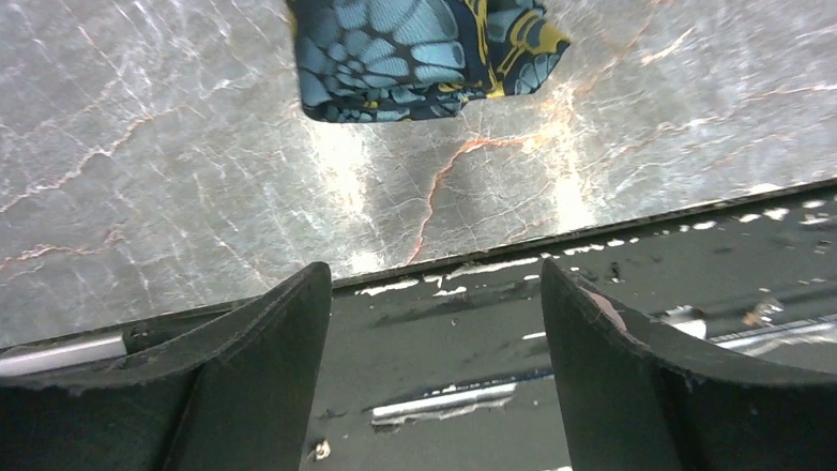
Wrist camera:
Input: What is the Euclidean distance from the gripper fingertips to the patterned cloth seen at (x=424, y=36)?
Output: 7.1 cm
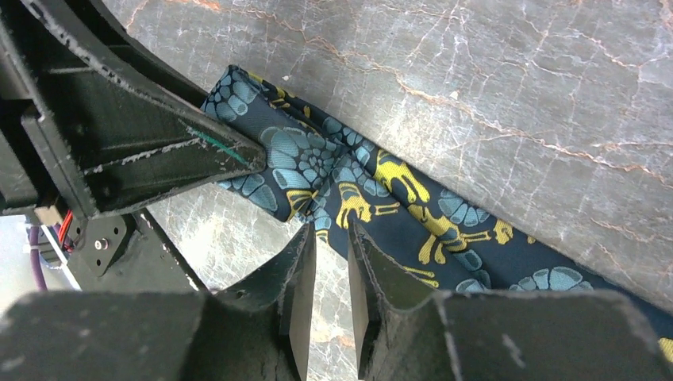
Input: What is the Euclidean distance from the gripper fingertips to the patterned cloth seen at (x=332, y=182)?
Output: 5.1 cm
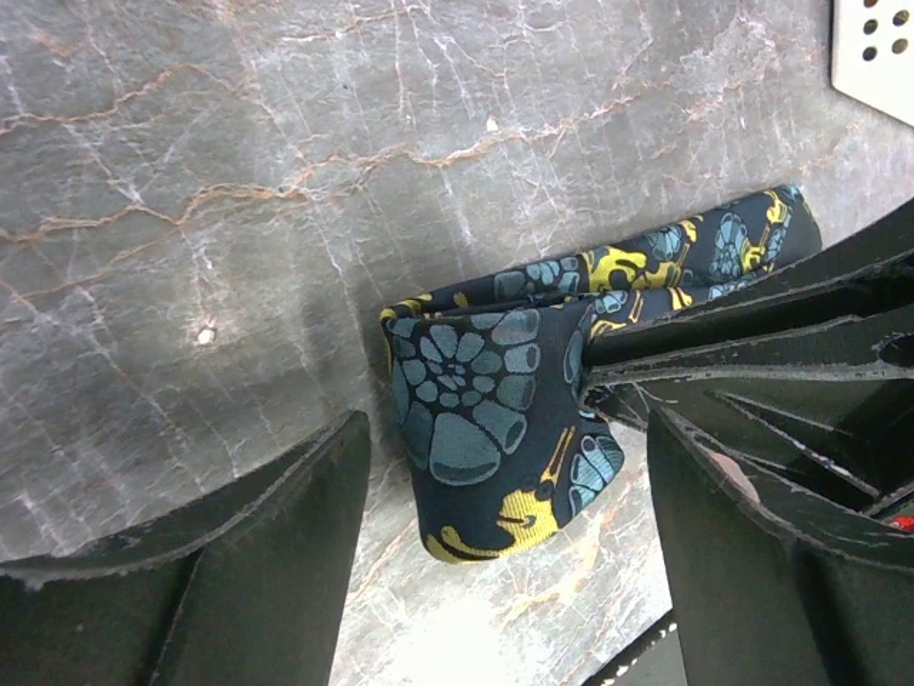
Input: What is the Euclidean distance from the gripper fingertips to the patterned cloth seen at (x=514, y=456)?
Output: 1.0 cm
